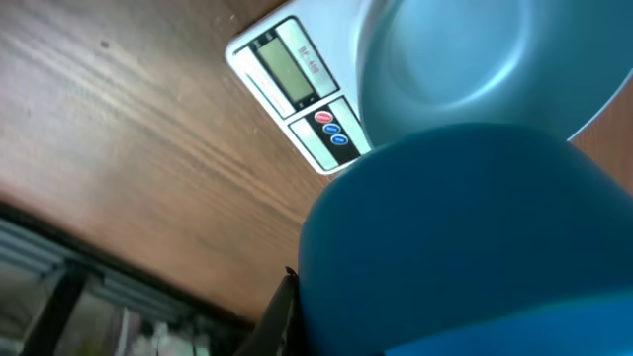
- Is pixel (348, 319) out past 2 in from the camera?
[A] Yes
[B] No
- A
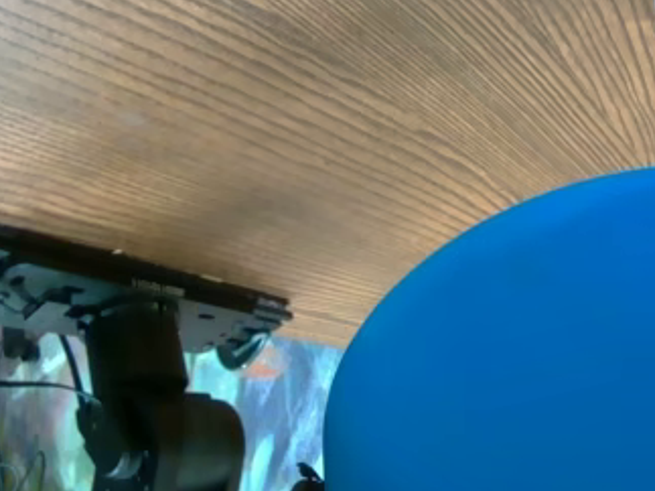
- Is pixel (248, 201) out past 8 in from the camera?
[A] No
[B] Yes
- B
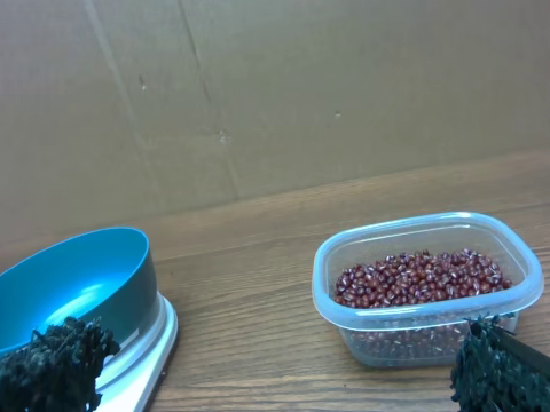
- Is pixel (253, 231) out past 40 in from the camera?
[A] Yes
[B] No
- B
